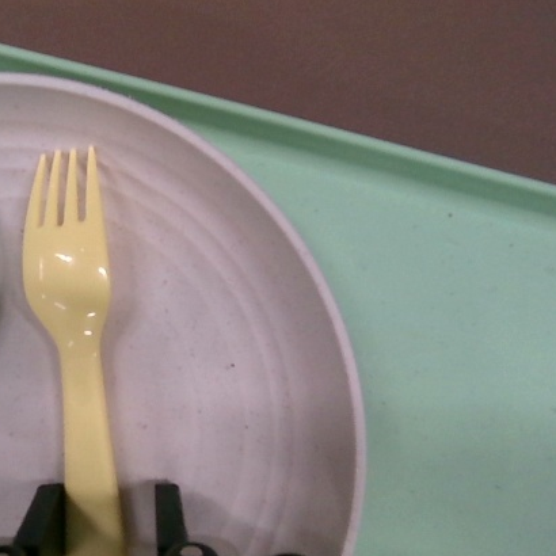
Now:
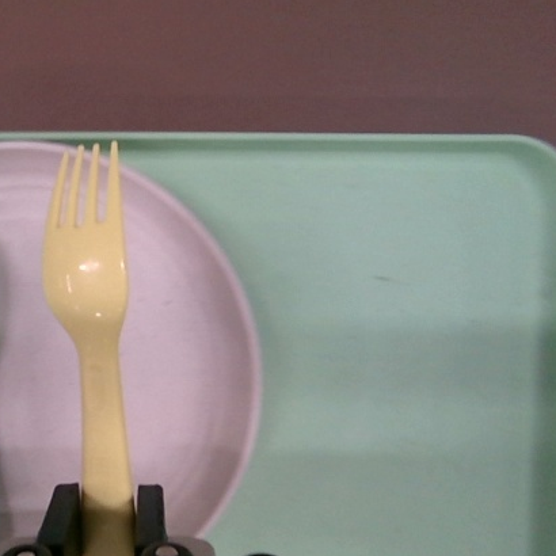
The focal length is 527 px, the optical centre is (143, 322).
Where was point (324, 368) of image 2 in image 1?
[446, 519]
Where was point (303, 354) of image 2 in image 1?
[419, 491]
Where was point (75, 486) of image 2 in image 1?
on the gripper
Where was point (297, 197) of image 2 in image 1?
[468, 262]
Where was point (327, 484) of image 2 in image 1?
out of view
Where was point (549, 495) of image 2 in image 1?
out of view
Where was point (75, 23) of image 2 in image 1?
out of view
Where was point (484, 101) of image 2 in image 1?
out of view
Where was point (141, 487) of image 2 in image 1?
on the gripper
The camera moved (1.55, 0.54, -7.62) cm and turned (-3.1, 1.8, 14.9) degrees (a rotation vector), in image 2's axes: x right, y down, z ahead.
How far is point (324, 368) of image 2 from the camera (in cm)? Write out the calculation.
Match in image 1: (446, 519)
Lens distortion: small
Corrected for the turn = (446, 519) rotated by (3.1, -1.8, -14.9) degrees = (456, 405)
Disparity in x = 456 - 324 = 132 px
Pixels from centre = 456 - 143 = 313 px
Depth = (focal length * move right - pixels from centre * move ahead) / disparity = (527 * 1.55 - 313 * (-7.62)) / 132 = (816.85 - (-2385.06)) / 132 = 3201.91 / 132 = 24.3 cm
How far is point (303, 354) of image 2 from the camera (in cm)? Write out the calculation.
Match in image 1: (419, 491)
Lens distortion: small
Corrected for the turn = (419, 491) rotated by (3.1, -1.8, -14.9) degrees = (425, 386)
Disparity in x = 425 - 303 = 122 px
Pixels from centre = 425 - 143 = 282 px
Depth = (focal length * move right - pixels from centre * move ahead) / disparity = (527 * 1.55 - 282 * (-7.62)) / 122 = (816.85 - (-2148.84)) / 122 = 2965.69 / 122 = 24.3 cm
